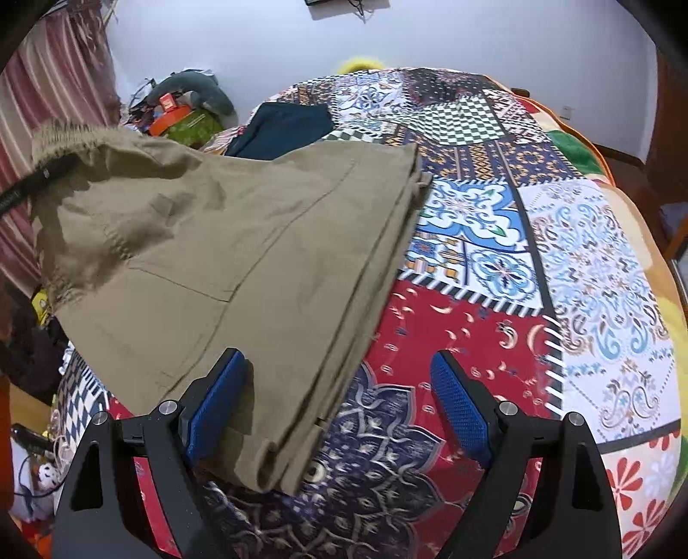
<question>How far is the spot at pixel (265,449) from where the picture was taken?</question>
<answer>~9.1 cm</answer>
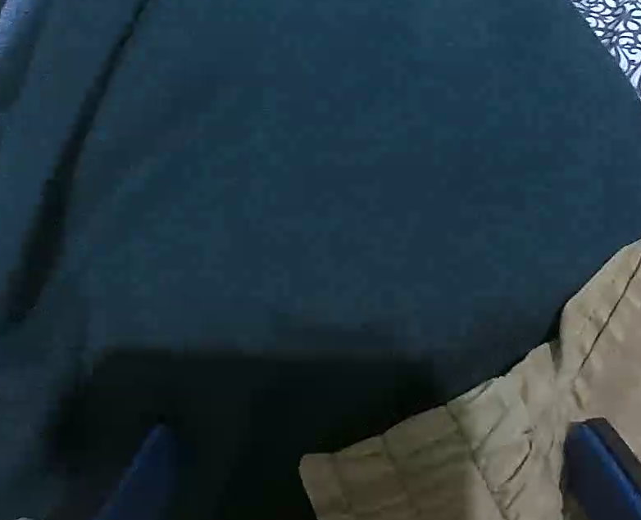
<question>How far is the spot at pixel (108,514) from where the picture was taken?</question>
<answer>~7.5 cm</answer>
